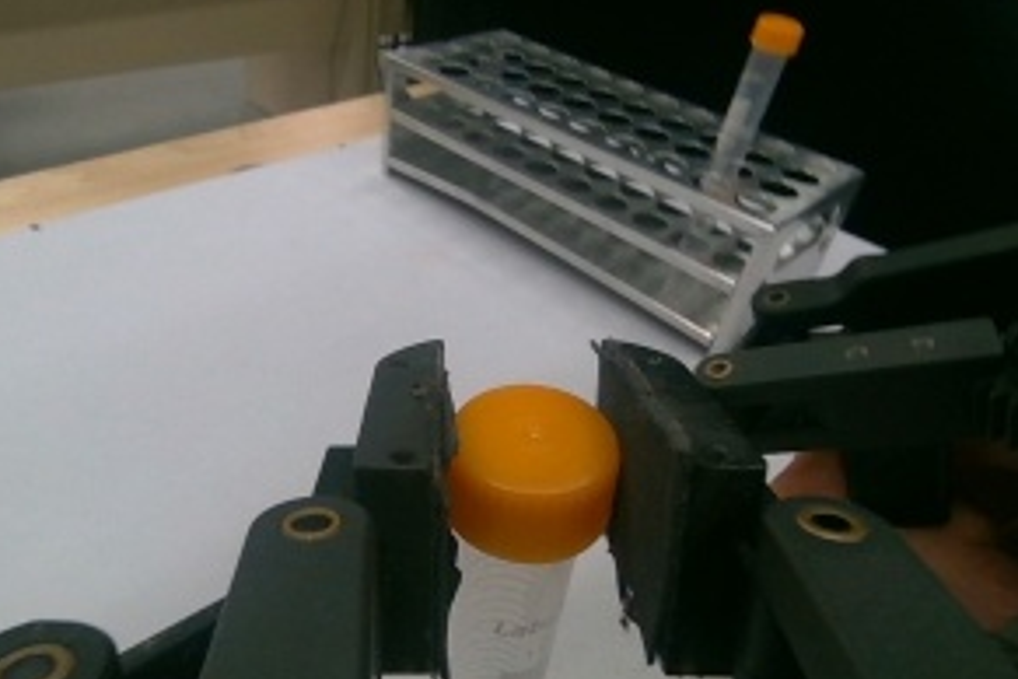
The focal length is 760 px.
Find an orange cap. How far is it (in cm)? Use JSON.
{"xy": [533, 470], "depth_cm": 8.8}
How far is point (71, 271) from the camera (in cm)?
36.7
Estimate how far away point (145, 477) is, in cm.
27.5
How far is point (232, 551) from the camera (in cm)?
25.5
